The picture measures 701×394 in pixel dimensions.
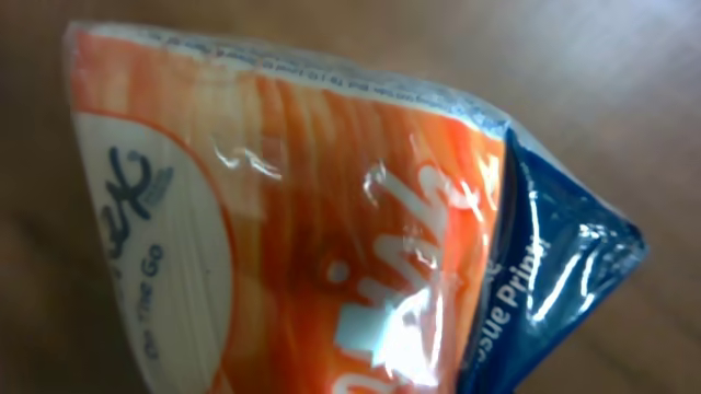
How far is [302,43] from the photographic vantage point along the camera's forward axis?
0.084 metres

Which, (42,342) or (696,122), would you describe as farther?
(42,342)

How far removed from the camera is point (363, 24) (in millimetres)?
82

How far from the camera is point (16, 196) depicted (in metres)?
0.103

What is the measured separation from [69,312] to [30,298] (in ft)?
0.042

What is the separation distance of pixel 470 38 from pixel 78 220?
0.392 feet

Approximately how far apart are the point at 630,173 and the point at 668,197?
14 millimetres

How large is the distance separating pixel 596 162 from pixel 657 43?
0.029 metres

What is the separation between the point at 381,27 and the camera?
0.082 meters

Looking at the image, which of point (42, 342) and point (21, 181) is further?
point (42, 342)

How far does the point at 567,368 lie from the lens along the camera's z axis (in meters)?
0.119

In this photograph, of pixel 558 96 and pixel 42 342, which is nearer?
pixel 558 96

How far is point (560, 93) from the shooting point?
8.6 cm

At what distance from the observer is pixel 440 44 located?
0.083m

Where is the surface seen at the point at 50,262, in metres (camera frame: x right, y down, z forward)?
(-0.094, 0.021, 0.112)

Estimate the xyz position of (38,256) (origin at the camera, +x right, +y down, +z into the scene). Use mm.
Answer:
(-97, 19, 111)

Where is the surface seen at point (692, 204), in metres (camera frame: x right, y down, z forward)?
(0.093, 0.002, 0.095)

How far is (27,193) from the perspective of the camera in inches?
4.03

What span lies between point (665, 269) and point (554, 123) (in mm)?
59

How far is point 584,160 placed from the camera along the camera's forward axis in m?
0.092
